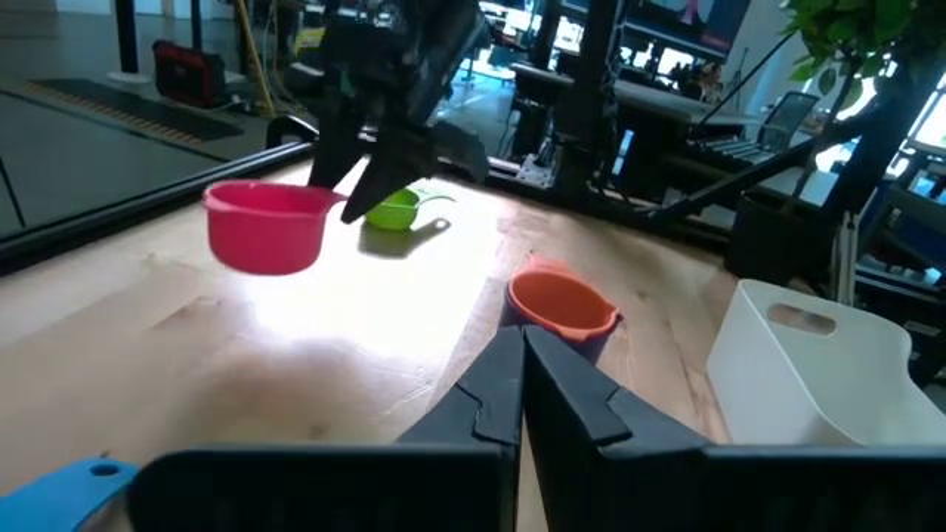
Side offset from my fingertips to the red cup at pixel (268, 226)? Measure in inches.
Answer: 5.4 in to the left.
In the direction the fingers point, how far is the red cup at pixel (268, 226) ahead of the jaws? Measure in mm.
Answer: Around 186 mm.
